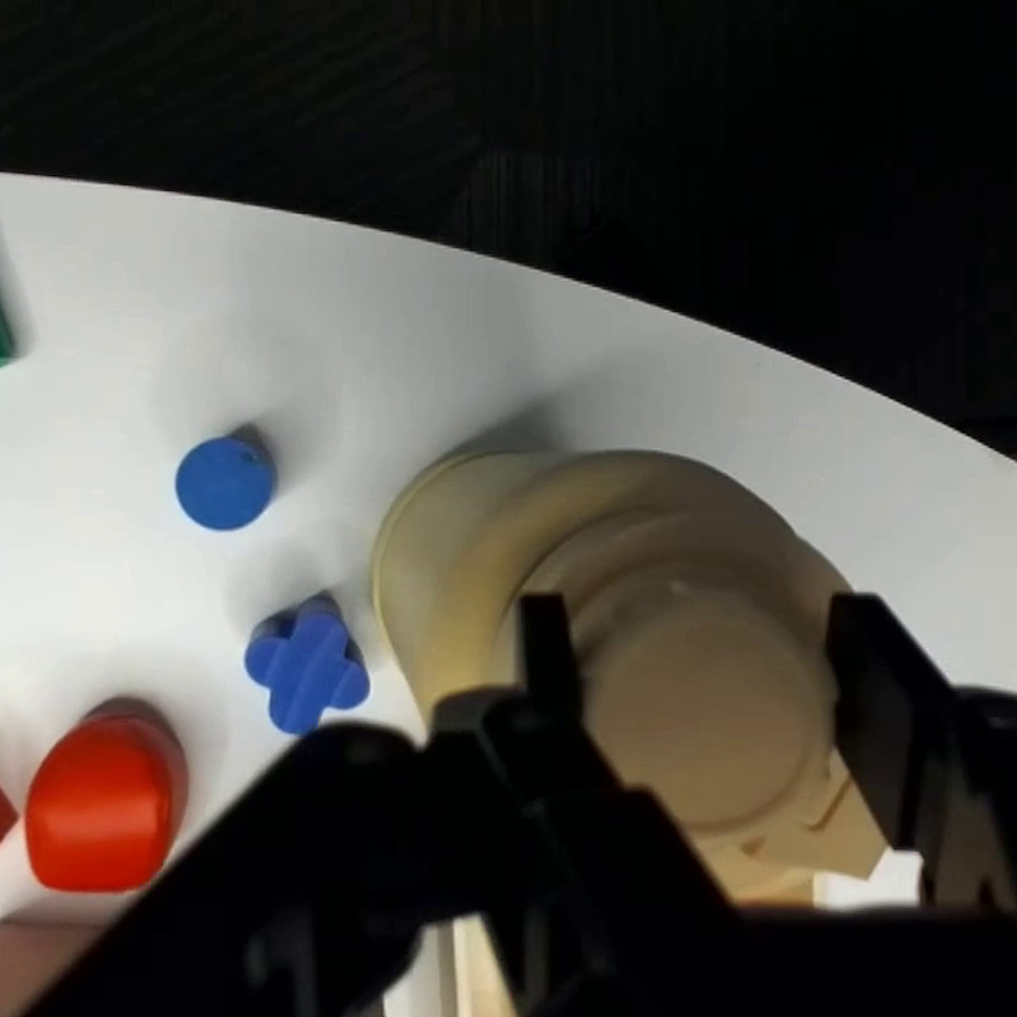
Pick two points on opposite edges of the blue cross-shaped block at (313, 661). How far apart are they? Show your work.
Physical size ≈ 3.3 cm
Endpoints: (263, 686), (352, 643)
Size in pixels = √((352 - 263)² + (686 - 643)²) = 99 px
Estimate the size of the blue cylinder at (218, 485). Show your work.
Physical size ≈ 3.1 cm
Endpoints: (179, 499), (273, 467)
Size in pixels = √((273 - 179)² + (499 - 467)²) = 99 px
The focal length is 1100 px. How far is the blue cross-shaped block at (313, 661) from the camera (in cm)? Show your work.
Distance = focal length · physical size / size in pixels = 1100 · 3.3 / 99 = 36.7 cm
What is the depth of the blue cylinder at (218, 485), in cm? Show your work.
Distance = focal length · physical size / size in pixels = 1100 · 3.1 / 99 = 34.4 cm
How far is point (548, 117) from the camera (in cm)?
118.9
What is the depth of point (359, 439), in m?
0.410
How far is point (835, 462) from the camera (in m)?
0.441
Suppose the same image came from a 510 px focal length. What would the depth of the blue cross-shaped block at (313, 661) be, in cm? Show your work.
Distance = focal length · physical size / size in pixels = 510 · 3.3 / 99 = 17.0 cm
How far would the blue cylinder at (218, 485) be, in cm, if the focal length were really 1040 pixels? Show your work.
Distance = focal length · physical size / size in pixels = 1040 · 3.1 / 99 = 32.6 cm
